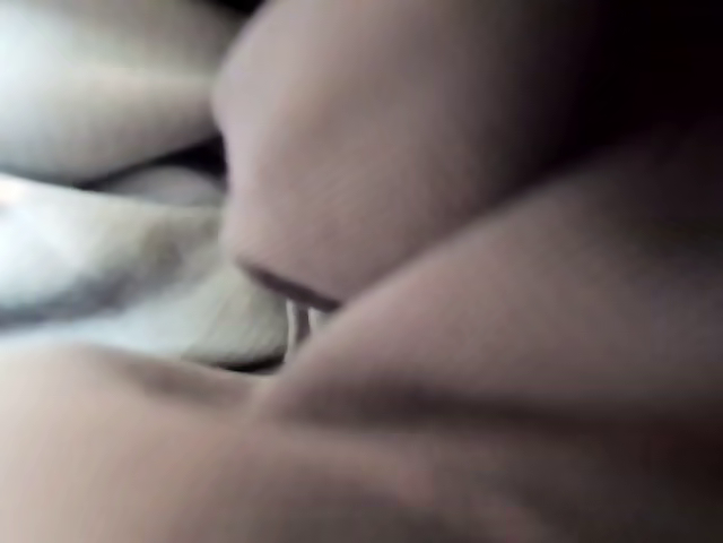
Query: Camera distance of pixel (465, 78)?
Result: It's 0.050 meters away.
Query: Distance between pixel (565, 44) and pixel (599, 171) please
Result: Approximately 0.017 meters.
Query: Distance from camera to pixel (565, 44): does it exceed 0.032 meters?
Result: yes
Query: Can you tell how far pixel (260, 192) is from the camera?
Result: Its depth is about 0.064 meters.
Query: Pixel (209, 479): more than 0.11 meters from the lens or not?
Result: no
